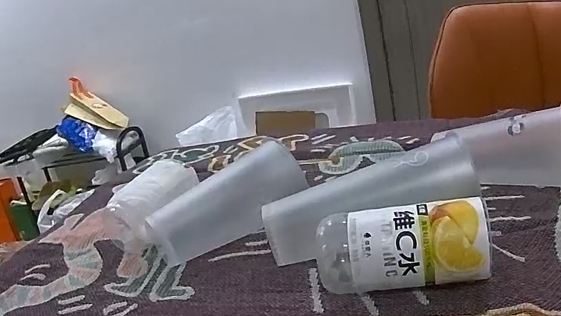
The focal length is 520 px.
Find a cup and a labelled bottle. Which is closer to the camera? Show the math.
Cup: at (434, 172), depth: about 40.1 cm
Labelled bottle: at (411, 244), depth: about 34.6 cm
Compare the depths: 34.6 < 40.1
Closer to the camera: labelled bottle
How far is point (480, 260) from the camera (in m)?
0.33
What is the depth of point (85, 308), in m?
0.46
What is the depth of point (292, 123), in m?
1.96
